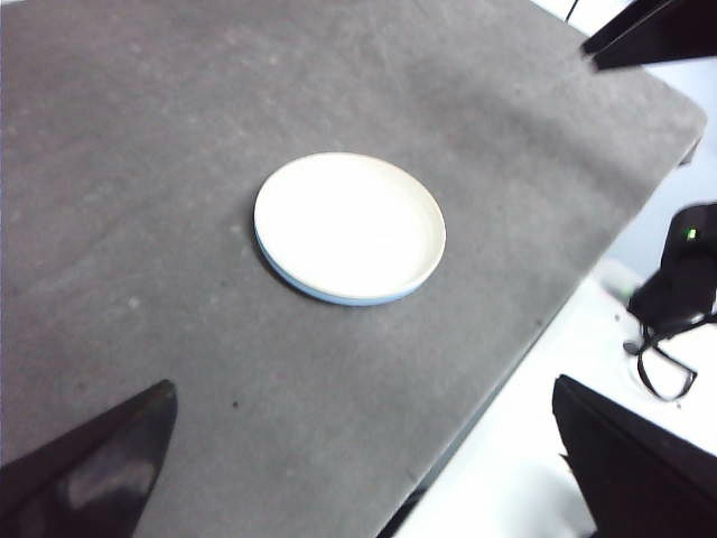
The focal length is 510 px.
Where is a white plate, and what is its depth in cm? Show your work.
Pixel: (348, 226)
Edge pixels: (254, 229), (445, 229)
Size in pixels = 445 - 254 = 191 px
True size ≈ 20.8 cm
Distance = focal length × true size / size in pixels = 510 × 20.8 / 191 = 55.5 cm
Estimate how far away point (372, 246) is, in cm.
55.1
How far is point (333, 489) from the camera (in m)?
0.409
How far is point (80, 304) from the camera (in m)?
0.455
